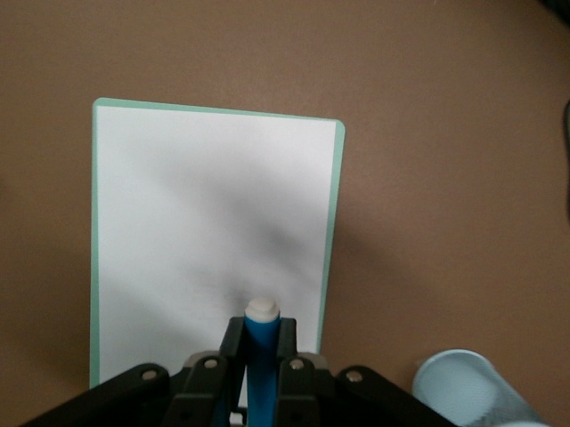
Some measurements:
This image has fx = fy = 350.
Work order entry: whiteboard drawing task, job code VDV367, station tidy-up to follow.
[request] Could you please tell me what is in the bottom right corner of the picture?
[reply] It is a pale blue, rounded container that looks like a cup.
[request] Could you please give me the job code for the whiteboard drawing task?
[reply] The job code is VDV367.
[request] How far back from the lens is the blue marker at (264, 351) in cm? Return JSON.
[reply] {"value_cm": 14.9}
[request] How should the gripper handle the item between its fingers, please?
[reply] Keep a firm, steady grip.
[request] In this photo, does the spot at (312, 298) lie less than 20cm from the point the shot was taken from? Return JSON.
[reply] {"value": false}
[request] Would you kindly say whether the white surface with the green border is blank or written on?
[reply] Blank.
